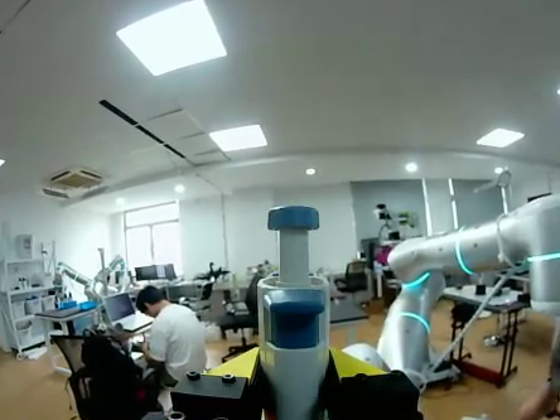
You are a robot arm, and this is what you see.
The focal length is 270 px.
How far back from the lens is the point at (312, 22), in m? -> 1.44 m
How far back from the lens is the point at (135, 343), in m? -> 2.60 m
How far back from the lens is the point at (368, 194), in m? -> 5.35 m
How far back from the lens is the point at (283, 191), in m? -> 5.44 m
